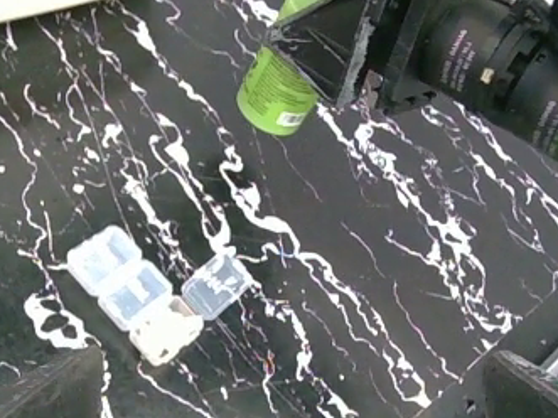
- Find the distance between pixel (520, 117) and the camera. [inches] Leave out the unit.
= 12.7
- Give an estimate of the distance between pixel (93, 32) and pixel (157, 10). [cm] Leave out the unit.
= 6.3
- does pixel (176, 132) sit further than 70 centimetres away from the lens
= no
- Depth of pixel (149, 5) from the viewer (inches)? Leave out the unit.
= 21.8
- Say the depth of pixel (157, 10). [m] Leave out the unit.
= 0.556
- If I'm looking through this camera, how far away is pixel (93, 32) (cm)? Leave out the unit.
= 51.7
